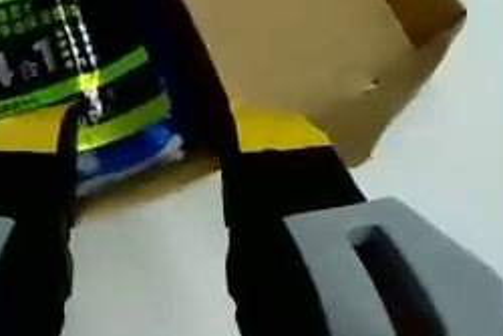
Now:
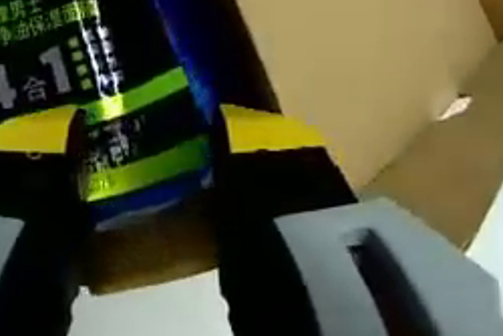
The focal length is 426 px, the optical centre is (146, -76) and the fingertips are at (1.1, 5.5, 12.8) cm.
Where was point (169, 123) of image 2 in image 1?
[135, 90]
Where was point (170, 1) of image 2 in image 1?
[133, 5]
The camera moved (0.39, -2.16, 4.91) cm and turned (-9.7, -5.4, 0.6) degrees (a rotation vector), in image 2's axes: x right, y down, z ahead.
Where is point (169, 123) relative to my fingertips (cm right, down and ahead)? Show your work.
Same point in image 1: (135, 90)
Lens distortion: large, but it mostly cancels out here
Without the rotation = (135, 90) rotated by (9.7, 5.4, -0.6) degrees = (176, 11)
Parallax in y = 11 − 123 = -112 px
Pixels from centre = 11 − (-76) = 87 px
Depth = (focal length × move down − pixels from centre × move ahead) / parallax = (426 × (-2.16) − 87 × 4.91) / (-112) = (-920.16 − 427.17) / (-112) = -1347.33 / (-112) = 12.0 cm
Right of the camera ≈ 0.7 cm
Down from the camera ≈ 6.1 cm
From the fingertips = (right, down, depth) − fingertips = (0.7, 6.1, 12.0) − (1.1, 5.5, 12.8) = (-0.4, 0.6, -0.8) cm
Would closing now pinch that exact spot? yes
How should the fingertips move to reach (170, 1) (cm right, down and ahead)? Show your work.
Same point in image 1: (133, 5)
Lens distortion: small
Without the rotation = (133, 5) rotated by (9.7, 5.4, -0.6) degrees = (174, -68)
Parallax in y = -68 − 1 = -69 px
Pixels from centre = -68 − (-76) = 8 px
Depth = (focal length × move down − pixels from centre × move ahead) / parallax = (426 × (-2.16) − 8 × 4.91) / (-69) = (-920.16 − 39.28) / (-69) = -959.44 / (-69) = 13.9 cm
Right of the camera = (x − centre x) × depth / focal length = (170 − 146) × 13.9 / 426 = 0.8 cm
Down from the camera = (y − centre y) × depth / focal length = (1 − (-76)) × 13.9 / 426 = 2.5 cm
From the fingertips = (right, down, depth) − fingertips = (0.8, 2.5, 13.9) − (1.1, 5.5, 12.8) = (-0.3, -3.0, 1.1) cm
Would closing now pinch that exact spot? no
